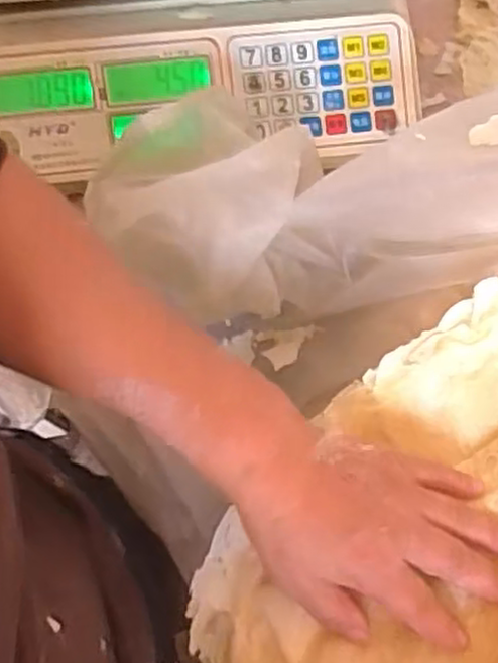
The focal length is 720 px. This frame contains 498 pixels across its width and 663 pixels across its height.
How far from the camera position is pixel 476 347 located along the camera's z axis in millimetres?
417

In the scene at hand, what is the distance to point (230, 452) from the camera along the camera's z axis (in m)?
0.344

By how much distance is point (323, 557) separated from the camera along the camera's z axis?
0.347 metres

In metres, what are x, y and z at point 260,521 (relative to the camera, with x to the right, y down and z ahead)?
(0.009, 0.090, 0.350)

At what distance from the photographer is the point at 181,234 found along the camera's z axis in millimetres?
415

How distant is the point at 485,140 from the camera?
386mm

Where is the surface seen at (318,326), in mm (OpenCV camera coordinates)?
(52, -4, 493)

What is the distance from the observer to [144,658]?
14.65 inches

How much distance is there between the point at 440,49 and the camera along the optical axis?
22.53 inches

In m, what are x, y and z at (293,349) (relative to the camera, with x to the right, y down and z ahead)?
(0.035, 0.011, 0.499)

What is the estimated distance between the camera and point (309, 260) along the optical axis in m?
0.487

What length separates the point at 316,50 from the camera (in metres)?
0.494
